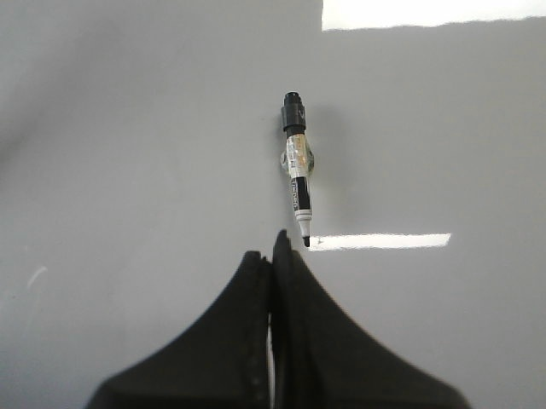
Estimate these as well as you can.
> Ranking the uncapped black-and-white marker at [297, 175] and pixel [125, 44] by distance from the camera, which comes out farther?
pixel [125, 44]
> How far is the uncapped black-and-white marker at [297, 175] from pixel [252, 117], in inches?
3.1
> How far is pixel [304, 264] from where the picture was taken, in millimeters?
114
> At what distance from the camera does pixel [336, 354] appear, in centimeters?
6.9
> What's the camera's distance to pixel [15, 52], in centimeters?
40.7
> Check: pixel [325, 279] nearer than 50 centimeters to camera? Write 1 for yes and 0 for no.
1
